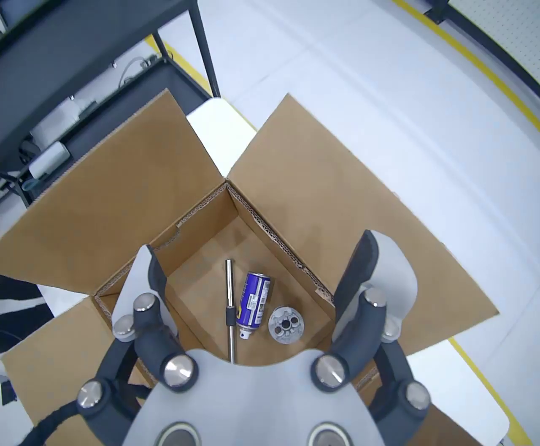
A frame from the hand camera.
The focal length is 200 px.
depth of pixel column 409, row 147 relative to the can near column 253, row 301, how much more

80.4 centimeters

What distance is pixel column 109, row 86 from the camera at?

120.3 centimeters

What's the spatial distance between pixel column 328, row 44 and the rod near column 229, row 313?

171.6 centimeters

The rod near column 229, row 313 is it farther from camera than pixel column 104, row 339? Write 1 for yes and 0 for no.

1

Estimate the true distance between pixel column 81, row 139 and the disc near column 286, row 325.

98.7 centimeters

Compute the norm of the vector from pixel column 104, row 339 to the can near column 253, row 301.

20.1 centimeters

How much distance separates the camera from the disc near column 286, row 325?

33.3 centimeters

Give me the direct distance from pixel column 109, row 86 to pixel column 409, row 147.

187.9 centimeters

